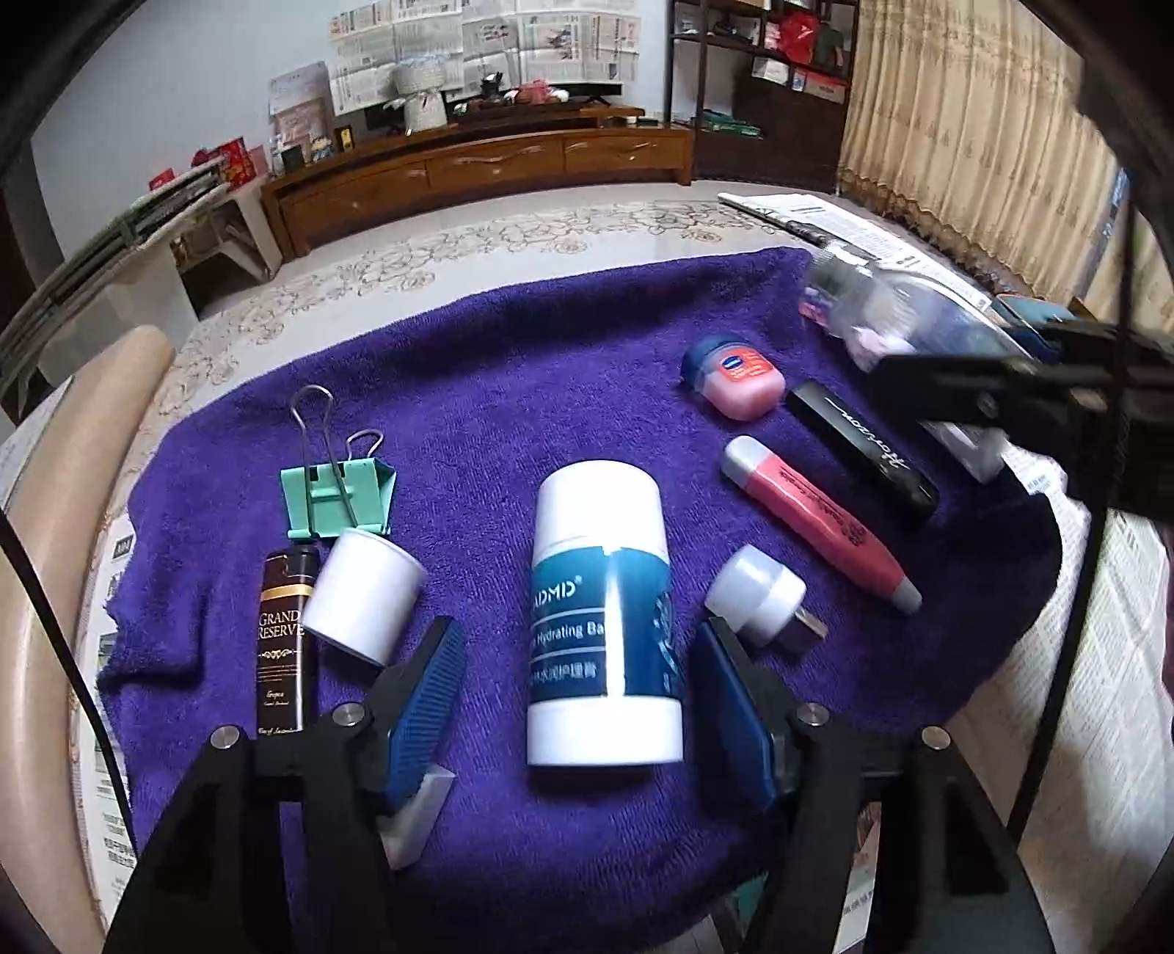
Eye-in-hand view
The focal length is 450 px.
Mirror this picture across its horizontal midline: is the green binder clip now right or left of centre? left
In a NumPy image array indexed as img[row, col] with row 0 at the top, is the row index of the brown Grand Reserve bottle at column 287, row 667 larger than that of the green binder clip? yes
